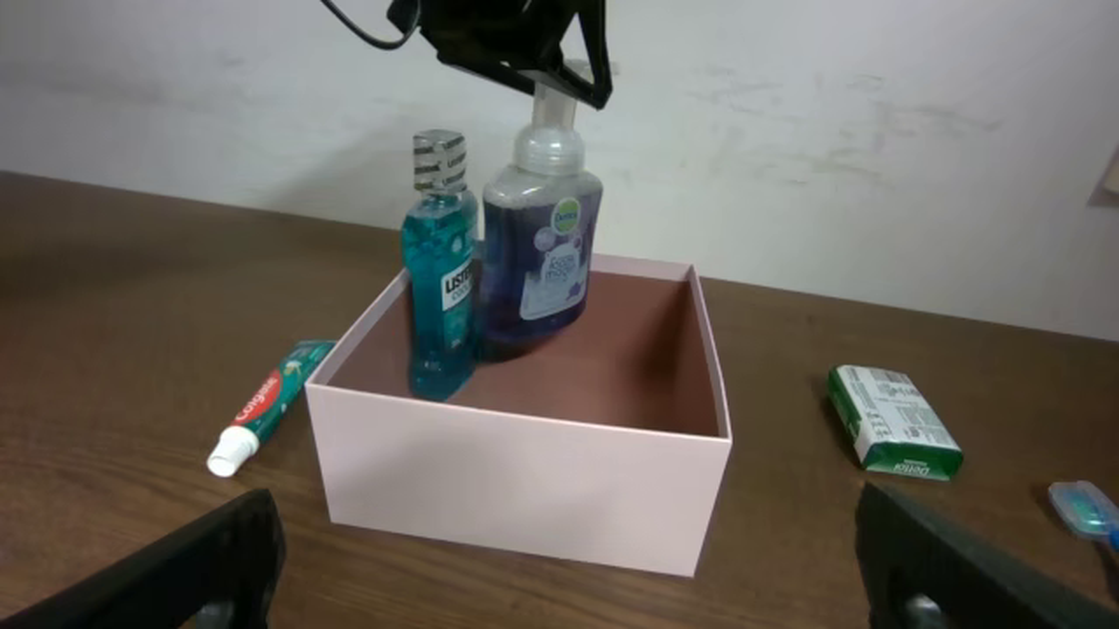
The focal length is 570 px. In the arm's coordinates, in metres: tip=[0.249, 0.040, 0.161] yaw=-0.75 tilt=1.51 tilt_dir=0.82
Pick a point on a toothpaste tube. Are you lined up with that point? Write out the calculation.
Toothpaste tube: pixel (250, 428)
Where the gripper would land, going straight down: below the picture
Gap right in the picture ≈ -0.171 m
Gap up in the picture ≈ 0.193 m
Picture right, in the arm's axes = (cos(yaw), sin(yaw)) = (cos(-0.75), sin(-0.75)) = (0.732, -0.682)
Picture up, in the arm's axes = (-sin(yaw), cos(yaw)) = (0.682, 0.732)
Move = gap right × picture right + gap up × picture up = -0.171 × (0.732, -0.682) + 0.193 × (0.682, 0.732) = (0.006, 0.258) m
New position = tip + move = (0.249, 0.040) + (0.006, 0.258) = (0.255, 0.298) m
Distance to move = √(0.006² + 0.258²) = 0.258 m
Lined up (within 0.02 m)? 0.258 ≥ 0.02, so no
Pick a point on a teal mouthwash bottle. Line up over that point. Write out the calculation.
Teal mouthwash bottle: pixel (441, 219)
Where the gripper would land, going straight down: below the picture
Gap right in the picture ≈ -0.066 m
Gap up in the picture ≈ 0.253 m
Picture right, in the arm's axes = (cos(yaw), sin(yaw)) = (cos(-0.75), sin(-0.75)) = (0.732, -0.682)
Picture up, in the arm's axes = (-sin(yaw), cos(yaw)) = (0.682, 0.732)
Move = gap right × picture right + gap up × picture up = -0.066 × (0.732, -0.682) + 0.253 × (0.682, 0.732) = (0.124, 0.230) m
New position = tip + move = (0.249, 0.040) + (0.124, 0.230) = (0.373, 0.270) m
Distance to move = √(0.124² + 0.230²) = 0.261 m
Lined up before moving (within 0.02 m)? 0.261 ≥ 0.02, so no
